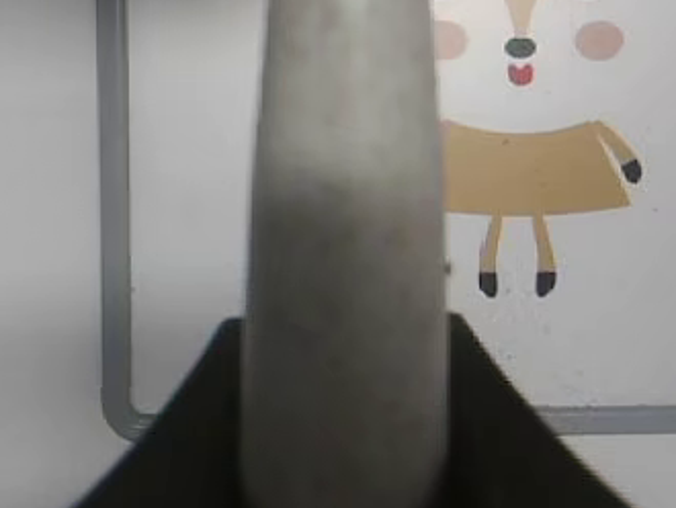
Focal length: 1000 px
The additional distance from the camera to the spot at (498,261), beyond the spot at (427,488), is 19.8 cm.
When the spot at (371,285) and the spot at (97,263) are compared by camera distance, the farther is the spot at (97,263).
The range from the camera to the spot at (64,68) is 27.6 cm.
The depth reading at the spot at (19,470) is 28.9 cm.
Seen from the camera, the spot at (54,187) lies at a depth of 28.0 cm.
